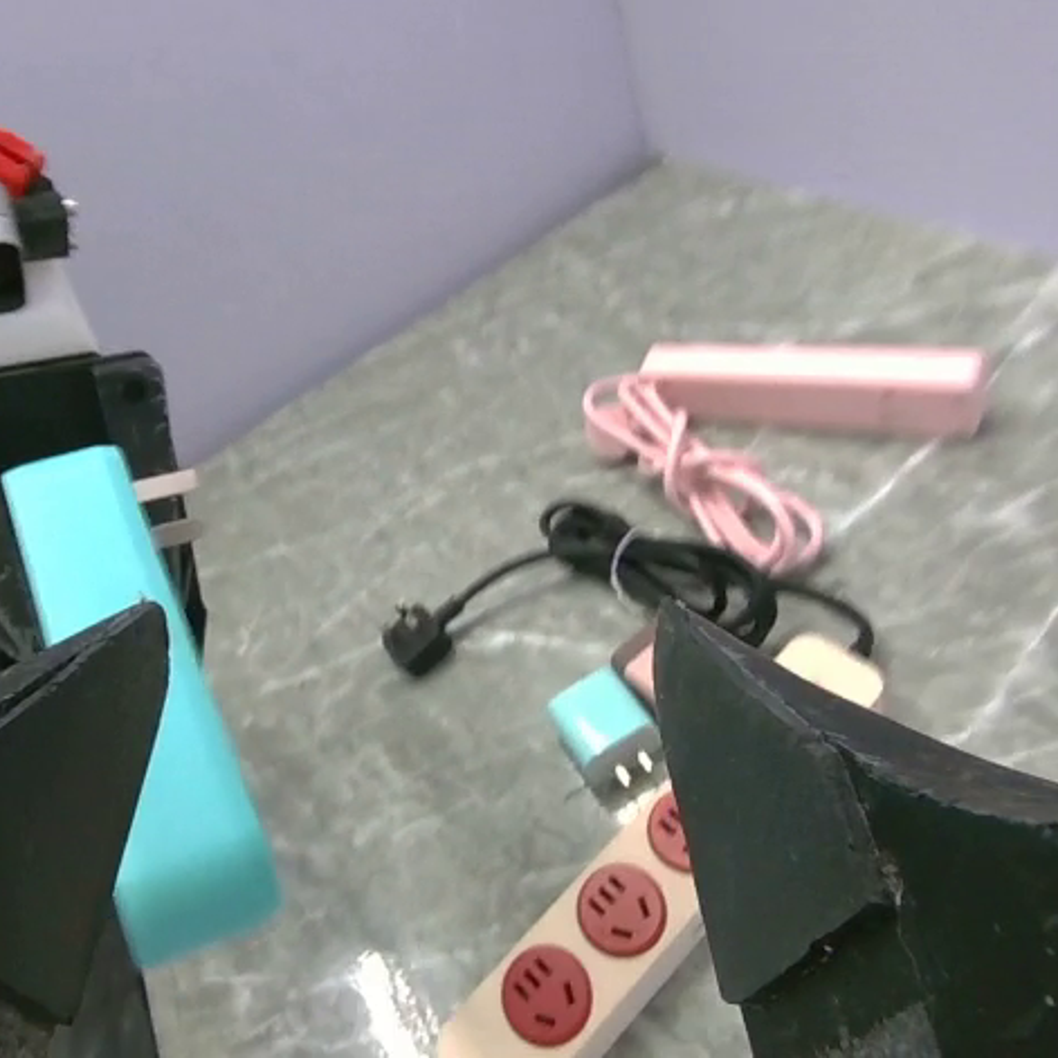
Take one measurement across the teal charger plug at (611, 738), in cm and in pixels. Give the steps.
True size ≈ 5.2 cm
Edges: (577, 684), (635, 775)
Size in the image = sqrt((635 - 577)^2 + (775 - 684)^2) = 108 px
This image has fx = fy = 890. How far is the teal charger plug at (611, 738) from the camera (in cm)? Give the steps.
Distance = focal length * true size / size in the image = 890 * 5.2 / 108 = 42.9 cm
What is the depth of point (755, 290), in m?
0.673
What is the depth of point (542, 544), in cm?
57.2
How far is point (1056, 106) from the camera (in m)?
0.522
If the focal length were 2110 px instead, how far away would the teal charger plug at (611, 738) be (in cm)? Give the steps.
Distance = focal length * true size / size in the image = 2110 * 5.2 / 108 = 101.6 cm
